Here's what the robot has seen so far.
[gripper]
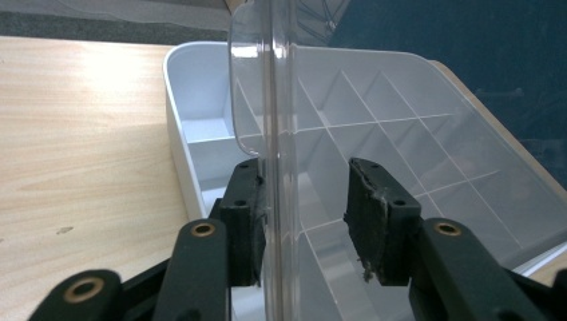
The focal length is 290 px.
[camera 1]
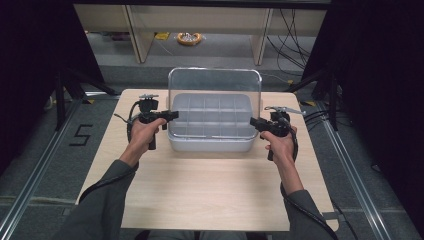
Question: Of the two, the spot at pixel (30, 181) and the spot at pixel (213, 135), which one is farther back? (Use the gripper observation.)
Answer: spot at pixel (213, 135)

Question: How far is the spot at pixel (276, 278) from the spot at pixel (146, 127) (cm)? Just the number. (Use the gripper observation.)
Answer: 21.7

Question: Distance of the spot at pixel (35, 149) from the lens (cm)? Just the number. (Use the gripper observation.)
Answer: 21.6

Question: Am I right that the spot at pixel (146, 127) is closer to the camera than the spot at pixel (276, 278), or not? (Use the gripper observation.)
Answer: no

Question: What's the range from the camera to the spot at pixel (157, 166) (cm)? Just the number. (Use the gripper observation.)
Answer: 24.1

